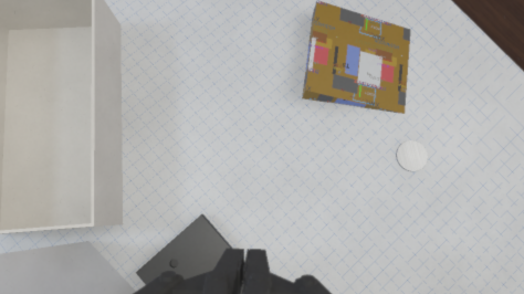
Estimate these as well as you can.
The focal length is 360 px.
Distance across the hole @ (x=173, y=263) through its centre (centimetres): 0.6
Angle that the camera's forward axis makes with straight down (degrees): 11
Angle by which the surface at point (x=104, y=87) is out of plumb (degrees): 0
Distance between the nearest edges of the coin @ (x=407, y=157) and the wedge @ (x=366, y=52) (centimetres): 2.3
